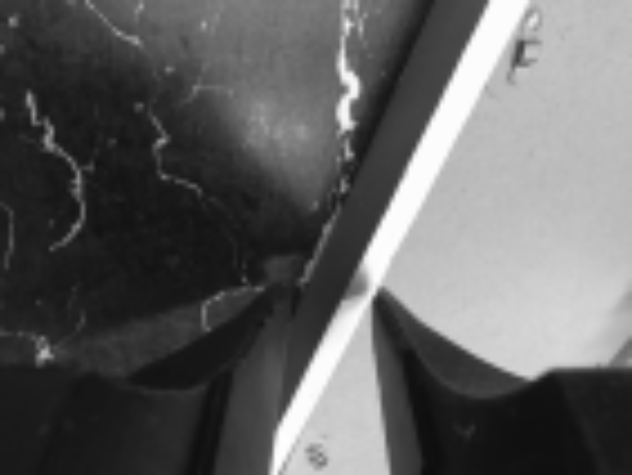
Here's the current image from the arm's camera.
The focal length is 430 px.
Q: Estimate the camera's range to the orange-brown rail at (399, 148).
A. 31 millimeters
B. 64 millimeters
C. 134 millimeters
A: C
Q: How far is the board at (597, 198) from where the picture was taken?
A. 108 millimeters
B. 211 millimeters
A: B
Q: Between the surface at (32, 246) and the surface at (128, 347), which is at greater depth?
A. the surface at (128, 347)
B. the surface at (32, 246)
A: A
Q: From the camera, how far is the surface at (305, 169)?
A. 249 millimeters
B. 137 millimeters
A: B
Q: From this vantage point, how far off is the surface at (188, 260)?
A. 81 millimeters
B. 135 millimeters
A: B
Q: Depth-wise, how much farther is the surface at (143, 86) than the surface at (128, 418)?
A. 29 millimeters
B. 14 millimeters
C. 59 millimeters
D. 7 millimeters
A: C
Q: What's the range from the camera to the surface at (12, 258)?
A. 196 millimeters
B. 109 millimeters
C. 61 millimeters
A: B
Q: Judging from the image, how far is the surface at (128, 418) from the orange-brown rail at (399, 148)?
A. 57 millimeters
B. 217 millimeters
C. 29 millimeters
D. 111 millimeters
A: D
